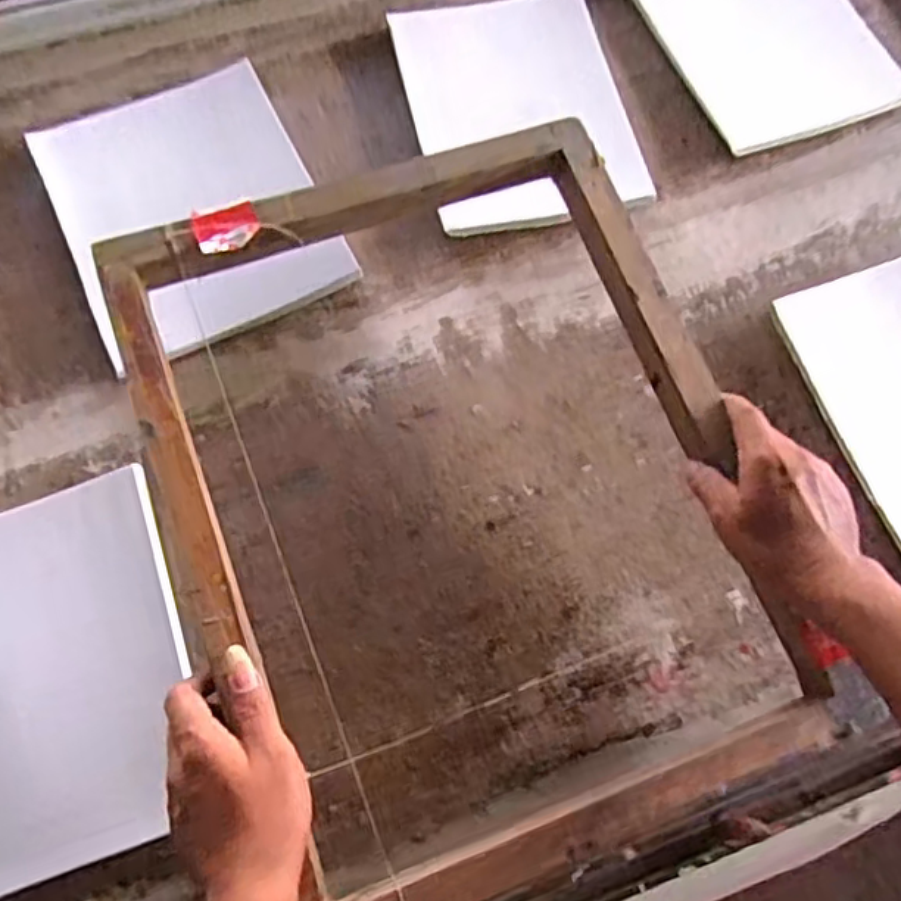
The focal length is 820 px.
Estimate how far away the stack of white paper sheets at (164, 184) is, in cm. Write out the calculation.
Opposite edges: (71, 258), (307, 168)
True span ≈ 23.2 cm
Span in pixels = √((307 - 71)² + (258 - 168)²) = 253 px
Depth = focal length · true span / span in pixels = 820 · 23.2 / 253 = 75.2 cm
